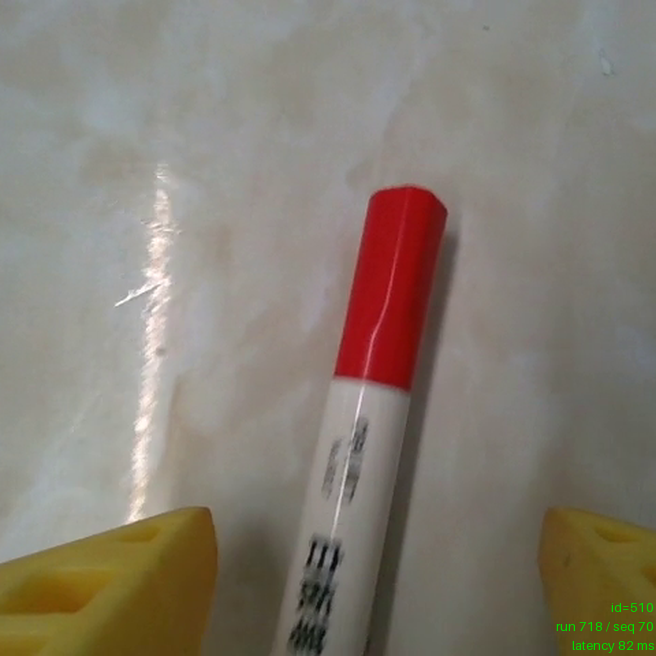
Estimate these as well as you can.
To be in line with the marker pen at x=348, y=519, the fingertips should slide 0.5 centimetres left.
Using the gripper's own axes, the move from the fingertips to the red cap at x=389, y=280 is 0.2 centimetres right, 3.8 centimetres up and 2.6 centimetres forward.
